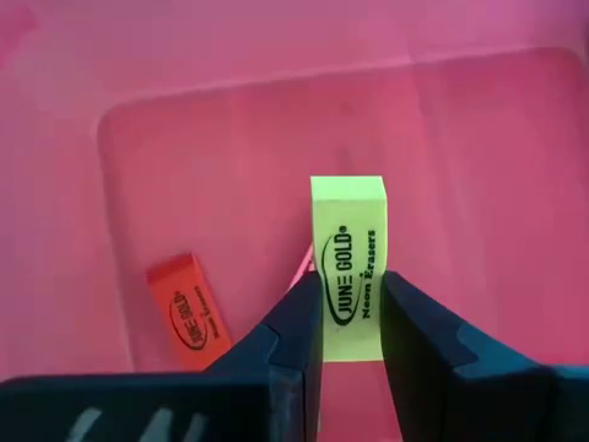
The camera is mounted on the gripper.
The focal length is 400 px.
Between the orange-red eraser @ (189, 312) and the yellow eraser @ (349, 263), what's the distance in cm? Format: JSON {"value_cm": 9.0}
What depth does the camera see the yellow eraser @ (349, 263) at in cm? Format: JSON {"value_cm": 9.8}
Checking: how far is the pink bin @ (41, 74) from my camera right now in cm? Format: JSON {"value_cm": 17.1}
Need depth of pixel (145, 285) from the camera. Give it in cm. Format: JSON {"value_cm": 16.7}
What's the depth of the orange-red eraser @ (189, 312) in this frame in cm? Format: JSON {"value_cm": 16.3}
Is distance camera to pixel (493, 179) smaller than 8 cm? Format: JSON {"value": false}
